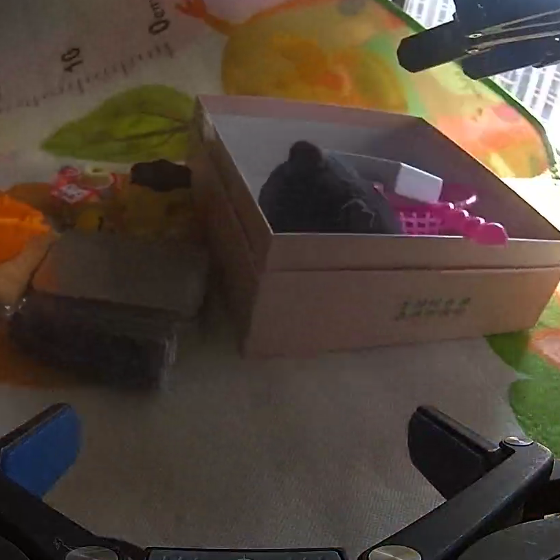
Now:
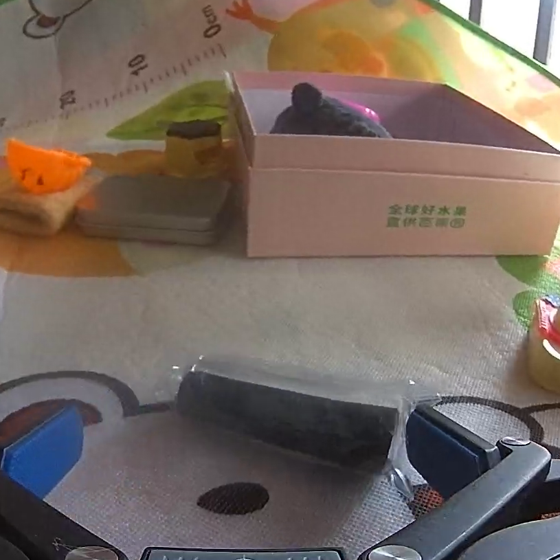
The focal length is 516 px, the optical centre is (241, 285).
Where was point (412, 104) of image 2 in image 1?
[385, 139]
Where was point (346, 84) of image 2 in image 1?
[320, 114]
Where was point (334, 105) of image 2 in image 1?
[334, 169]
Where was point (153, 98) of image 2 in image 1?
[89, 101]
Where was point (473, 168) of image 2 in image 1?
[484, 260]
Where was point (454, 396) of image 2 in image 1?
hidden
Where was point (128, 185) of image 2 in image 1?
[89, 249]
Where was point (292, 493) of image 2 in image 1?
out of view
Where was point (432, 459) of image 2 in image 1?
on the gripper
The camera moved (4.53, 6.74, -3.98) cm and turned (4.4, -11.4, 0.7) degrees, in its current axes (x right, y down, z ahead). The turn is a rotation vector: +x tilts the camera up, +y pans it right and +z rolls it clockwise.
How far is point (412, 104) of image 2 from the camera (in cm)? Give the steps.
Same point in image 1: (385, 139)
Lens distortion: too large to triangulate
Estimated depth ≈ 42.5 cm
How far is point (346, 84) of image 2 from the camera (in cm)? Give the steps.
Same point in image 1: (320, 114)
Lens distortion: too large to triangulate
Estimated depth ≈ 41.3 cm
